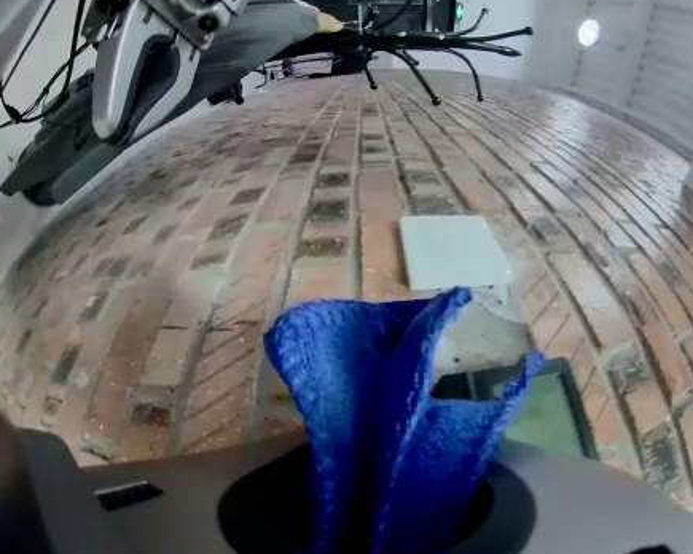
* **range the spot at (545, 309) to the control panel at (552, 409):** 8.7 centimeters
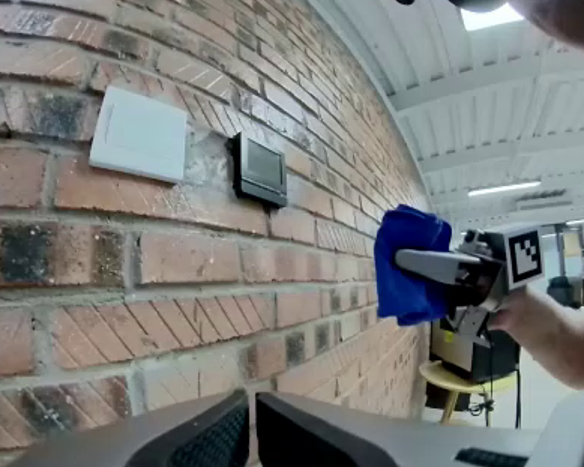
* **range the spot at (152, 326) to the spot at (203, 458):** 14.4 centimeters
